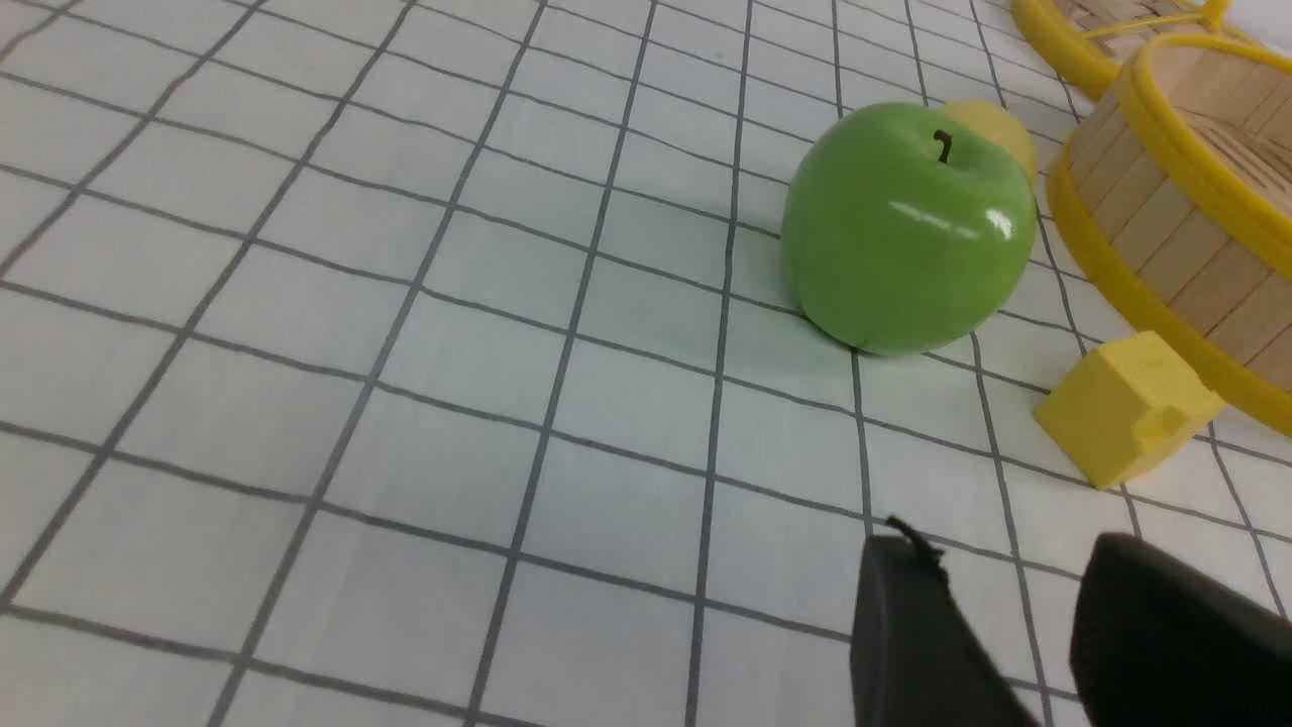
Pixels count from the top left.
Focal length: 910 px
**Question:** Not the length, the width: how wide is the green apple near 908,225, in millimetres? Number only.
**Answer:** 76

